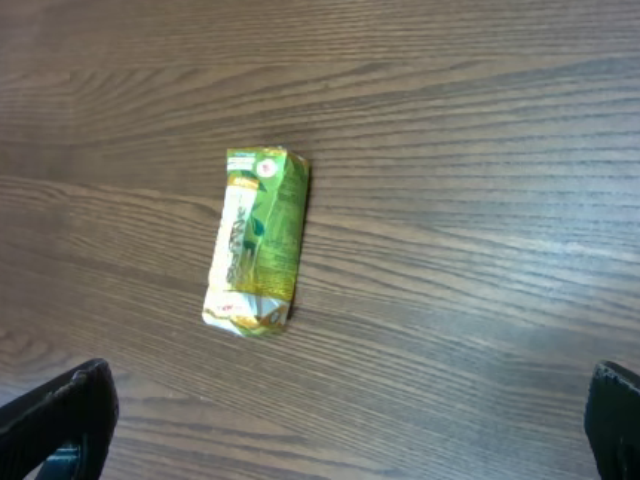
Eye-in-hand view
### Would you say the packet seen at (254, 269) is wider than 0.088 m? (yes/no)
no

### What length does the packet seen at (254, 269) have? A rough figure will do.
14 cm

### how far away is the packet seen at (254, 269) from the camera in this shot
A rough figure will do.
34 cm

